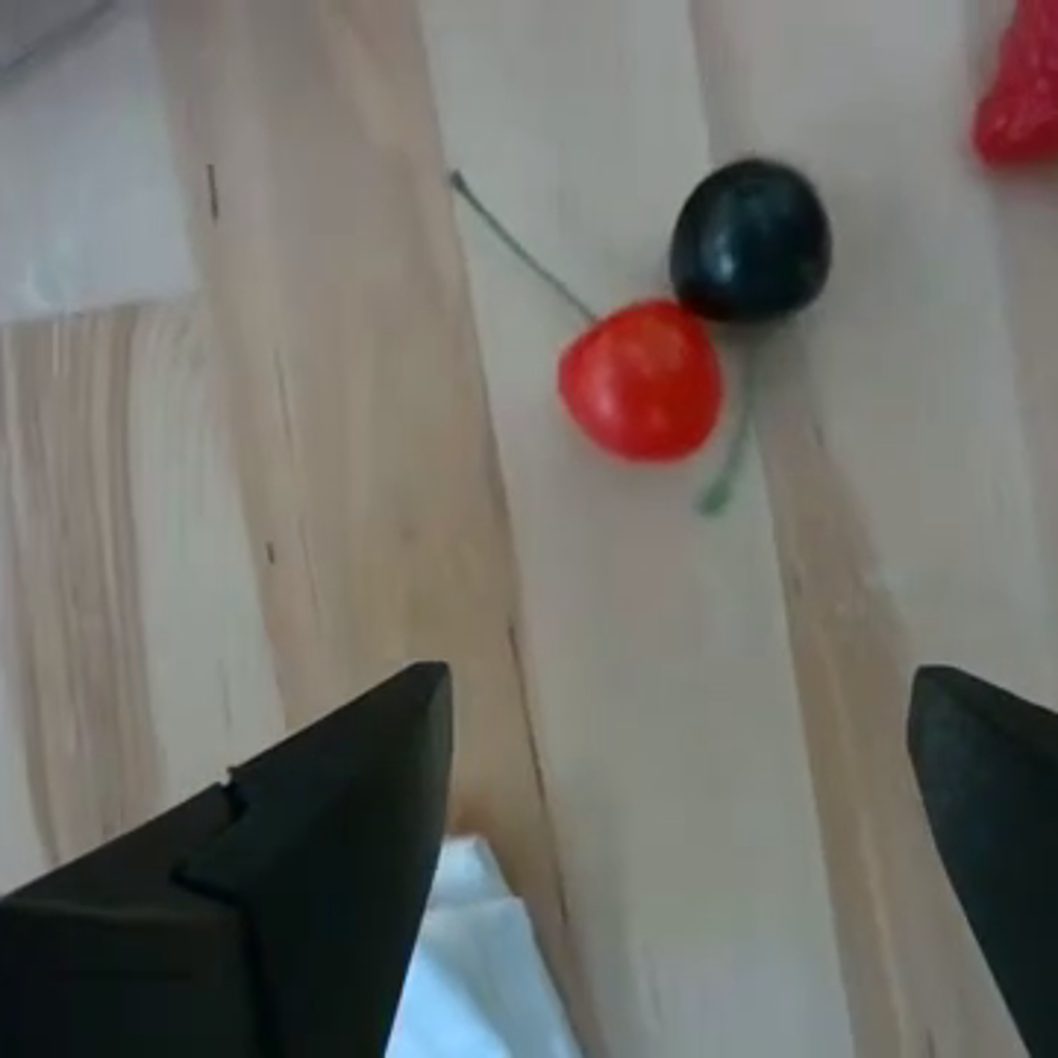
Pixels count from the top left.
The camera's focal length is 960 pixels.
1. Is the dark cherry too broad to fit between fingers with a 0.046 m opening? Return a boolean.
False
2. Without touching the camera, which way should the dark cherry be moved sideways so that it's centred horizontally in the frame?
left
